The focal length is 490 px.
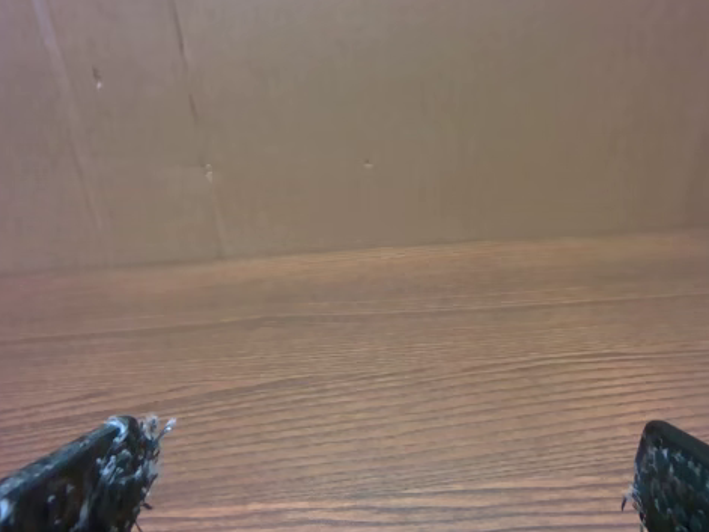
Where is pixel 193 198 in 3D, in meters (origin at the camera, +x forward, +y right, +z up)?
(0.621, -0.196, 0.084)

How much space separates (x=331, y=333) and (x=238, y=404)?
11.3 cm

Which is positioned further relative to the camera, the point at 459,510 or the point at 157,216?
the point at 157,216

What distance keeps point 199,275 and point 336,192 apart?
0.19 meters

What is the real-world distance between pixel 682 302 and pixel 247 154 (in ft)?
1.66

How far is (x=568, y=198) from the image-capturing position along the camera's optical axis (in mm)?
608

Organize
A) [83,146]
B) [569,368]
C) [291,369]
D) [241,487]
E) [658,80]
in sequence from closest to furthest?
[241,487] → [569,368] → [291,369] → [658,80] → [83,146]

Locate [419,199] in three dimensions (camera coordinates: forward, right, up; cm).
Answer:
(61.4, 8.3, 8.4)

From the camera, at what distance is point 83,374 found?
448mm

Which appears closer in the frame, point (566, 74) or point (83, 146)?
point (566, 74)

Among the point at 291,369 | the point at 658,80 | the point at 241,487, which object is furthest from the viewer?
the point at 658,80

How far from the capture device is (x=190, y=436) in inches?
14.40

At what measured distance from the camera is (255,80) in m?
0.56

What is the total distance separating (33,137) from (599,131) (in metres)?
0.67

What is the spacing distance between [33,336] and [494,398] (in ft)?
1.48

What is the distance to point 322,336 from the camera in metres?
0.47

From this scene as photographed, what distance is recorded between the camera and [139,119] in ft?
1.91

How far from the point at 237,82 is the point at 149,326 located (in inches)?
11.10

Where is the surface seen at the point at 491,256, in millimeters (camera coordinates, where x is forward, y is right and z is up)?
(589, 169, 11)

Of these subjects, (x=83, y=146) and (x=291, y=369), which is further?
(x=83, y=146)

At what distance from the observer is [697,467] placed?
71mm

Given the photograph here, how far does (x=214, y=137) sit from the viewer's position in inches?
23.20

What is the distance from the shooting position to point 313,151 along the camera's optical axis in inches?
23.31
